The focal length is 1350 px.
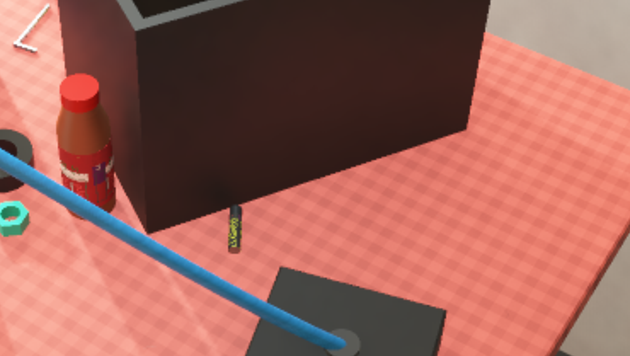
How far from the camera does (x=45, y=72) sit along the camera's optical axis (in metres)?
1.220

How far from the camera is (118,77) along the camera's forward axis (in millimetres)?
1022

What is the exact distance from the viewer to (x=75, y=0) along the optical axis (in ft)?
3.539

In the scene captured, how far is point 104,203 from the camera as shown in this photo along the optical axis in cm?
109.5

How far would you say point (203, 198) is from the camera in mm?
1096

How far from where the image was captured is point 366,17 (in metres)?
1.035

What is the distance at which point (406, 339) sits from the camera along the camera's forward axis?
0.982 metres

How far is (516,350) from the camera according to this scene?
1.039m

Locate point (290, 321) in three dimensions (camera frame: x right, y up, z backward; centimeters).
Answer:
(-1.7, -9.9, -94.1)

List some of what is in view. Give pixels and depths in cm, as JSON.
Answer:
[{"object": "nut", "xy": [9, 212], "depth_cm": 109.6}, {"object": "bottle", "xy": [85, 143], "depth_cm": 103.7}]
